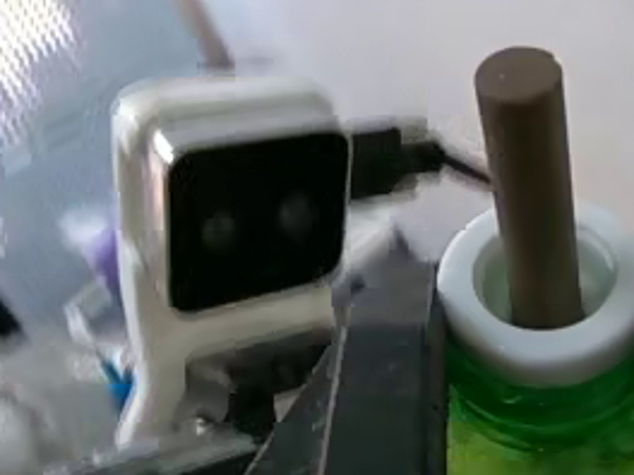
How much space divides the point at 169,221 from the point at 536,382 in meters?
0.122

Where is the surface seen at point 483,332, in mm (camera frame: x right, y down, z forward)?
(15, 9, 87)

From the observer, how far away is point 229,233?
20.3 centimetres

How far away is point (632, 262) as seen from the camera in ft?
0.291

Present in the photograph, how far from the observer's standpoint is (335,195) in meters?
0.212

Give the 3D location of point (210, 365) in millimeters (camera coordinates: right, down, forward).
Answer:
(-23, 28, 214)

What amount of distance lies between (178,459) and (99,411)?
3.44 inches

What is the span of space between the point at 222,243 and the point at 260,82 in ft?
0.118

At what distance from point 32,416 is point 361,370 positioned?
0.225 meters

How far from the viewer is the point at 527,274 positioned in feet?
0.286

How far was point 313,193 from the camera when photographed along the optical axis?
0.209 metres

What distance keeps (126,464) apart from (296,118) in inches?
3.11

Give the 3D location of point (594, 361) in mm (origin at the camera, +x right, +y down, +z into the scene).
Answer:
(25, 11, 85)

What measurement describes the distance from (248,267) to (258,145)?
0.091ft

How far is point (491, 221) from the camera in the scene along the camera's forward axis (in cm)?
9.6

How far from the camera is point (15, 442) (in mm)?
280

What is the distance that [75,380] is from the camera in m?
0.285

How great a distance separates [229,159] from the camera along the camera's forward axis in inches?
7.75
